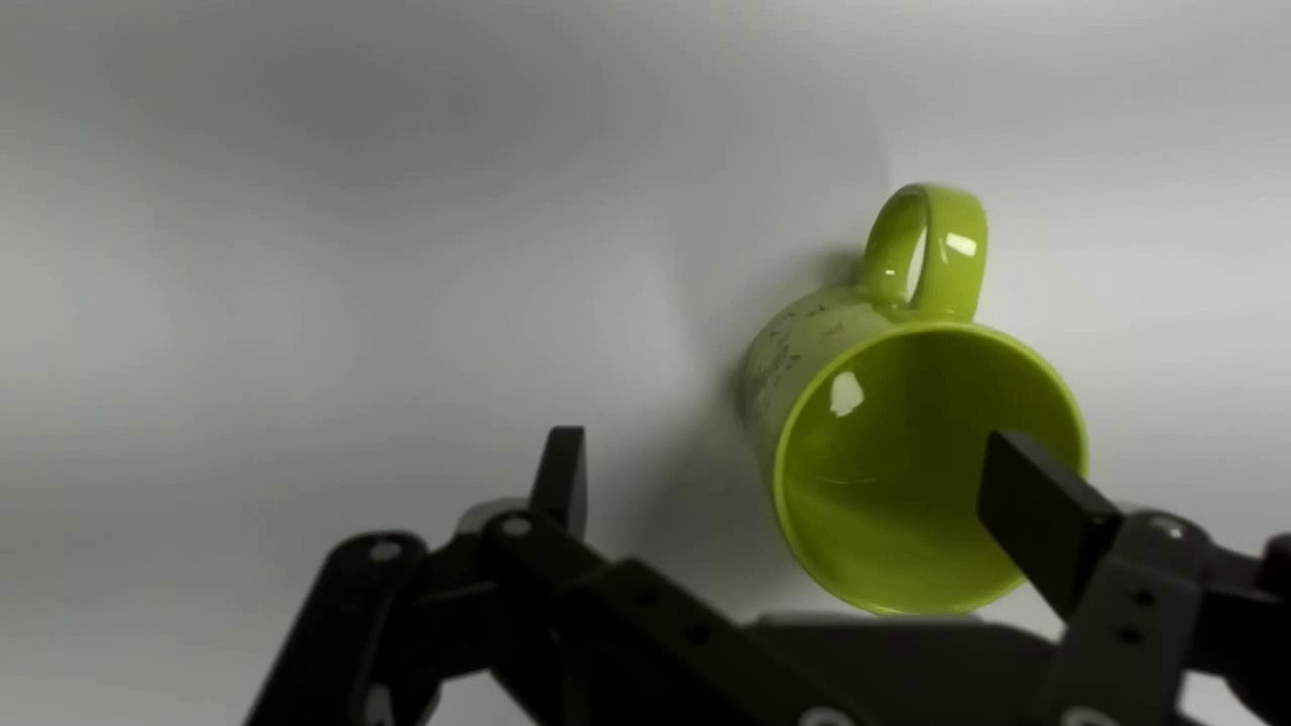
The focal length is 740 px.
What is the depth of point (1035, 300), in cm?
28.5
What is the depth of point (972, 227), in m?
0.204
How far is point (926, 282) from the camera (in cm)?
20.7
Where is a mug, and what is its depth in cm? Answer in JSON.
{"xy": [898, 459], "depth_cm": 29.0}
